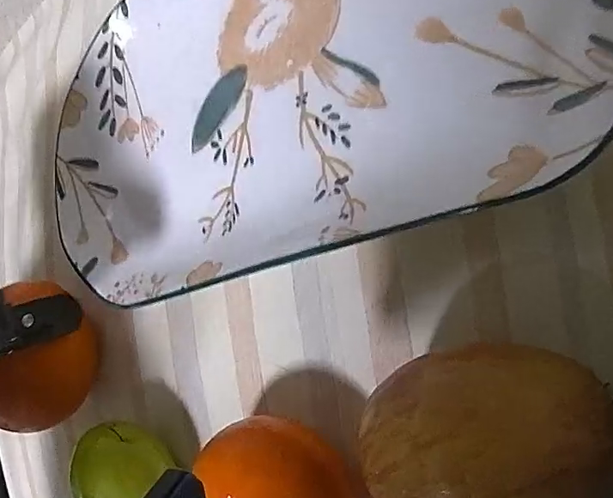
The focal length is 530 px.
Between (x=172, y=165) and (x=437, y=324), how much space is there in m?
0.14

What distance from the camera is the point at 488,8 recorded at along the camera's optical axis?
0.512 feet

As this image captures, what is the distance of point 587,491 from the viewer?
0.322ft

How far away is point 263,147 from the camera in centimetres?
20.3

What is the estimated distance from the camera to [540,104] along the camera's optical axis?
0.463 feet

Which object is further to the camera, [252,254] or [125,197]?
[125,197]

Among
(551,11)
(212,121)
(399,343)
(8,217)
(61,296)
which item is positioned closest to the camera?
(551,11)

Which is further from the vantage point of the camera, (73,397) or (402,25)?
(73,397)

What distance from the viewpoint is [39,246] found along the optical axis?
0.32 m

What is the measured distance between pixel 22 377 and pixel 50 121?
0.591ft

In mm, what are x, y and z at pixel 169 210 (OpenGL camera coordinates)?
(-61, 18, -231)

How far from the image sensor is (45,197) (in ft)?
1.05

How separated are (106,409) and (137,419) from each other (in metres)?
0.03

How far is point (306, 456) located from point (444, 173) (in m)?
0.10

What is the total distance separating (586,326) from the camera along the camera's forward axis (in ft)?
0.46

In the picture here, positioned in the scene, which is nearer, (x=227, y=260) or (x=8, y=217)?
(x=227, y=260)

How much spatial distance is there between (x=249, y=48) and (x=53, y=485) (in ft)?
0.97

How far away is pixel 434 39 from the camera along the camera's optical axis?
166mm

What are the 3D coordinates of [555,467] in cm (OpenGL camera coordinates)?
(5.2, -4.6, -9.7)

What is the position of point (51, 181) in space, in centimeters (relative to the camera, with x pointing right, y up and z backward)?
(-16.8, 4.7, -31.6)

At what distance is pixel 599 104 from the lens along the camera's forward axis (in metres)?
0.12

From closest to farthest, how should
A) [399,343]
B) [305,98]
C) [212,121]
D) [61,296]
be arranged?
[399,343] → [305,98] → [212,121] → [61,296]

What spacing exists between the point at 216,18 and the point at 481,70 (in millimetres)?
128
